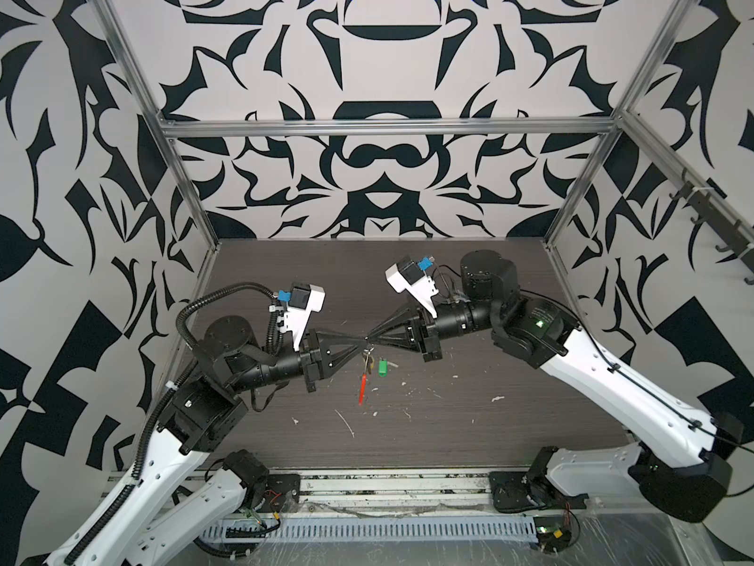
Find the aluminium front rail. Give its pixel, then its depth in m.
(360, 490), 0.761 m
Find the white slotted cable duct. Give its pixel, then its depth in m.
(217, 528), 0.716 m
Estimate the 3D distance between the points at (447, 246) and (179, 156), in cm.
88.7
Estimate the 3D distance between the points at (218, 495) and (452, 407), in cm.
53.5
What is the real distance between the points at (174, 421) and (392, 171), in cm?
86.5
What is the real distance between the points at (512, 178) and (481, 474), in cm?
82.6
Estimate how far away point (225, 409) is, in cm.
45.5
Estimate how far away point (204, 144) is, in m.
1.01
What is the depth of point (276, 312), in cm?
49.3
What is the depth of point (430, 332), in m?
0.49
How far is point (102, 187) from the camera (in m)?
0.77
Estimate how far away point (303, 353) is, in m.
0.48
